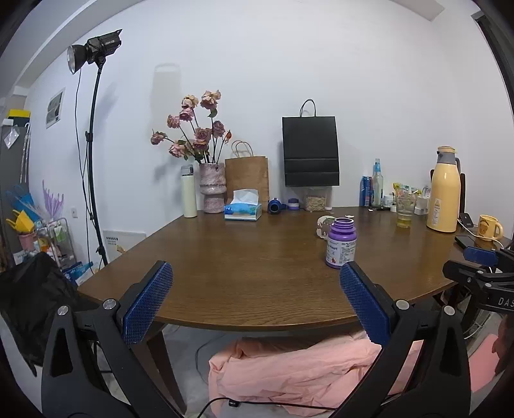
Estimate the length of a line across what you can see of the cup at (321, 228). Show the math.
True size: about 7.0 cm
Edge pixels: (318, 237), (328, 215)
Size in the image = sqrt((328 - 318)^2 + (237 - 215)^2) = 24 px
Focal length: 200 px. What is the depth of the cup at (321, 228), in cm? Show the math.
Depth = focal length * true size / size in the image = 200 * 7.0 / 24 = 58.3 cm
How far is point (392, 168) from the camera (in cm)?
94.1
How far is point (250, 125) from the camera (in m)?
0.95
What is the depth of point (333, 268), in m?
0.38
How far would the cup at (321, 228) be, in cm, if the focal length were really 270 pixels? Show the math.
Depth = focal length * true size / size in the image = 270 * 7.0 / 24 = 78.8 cm
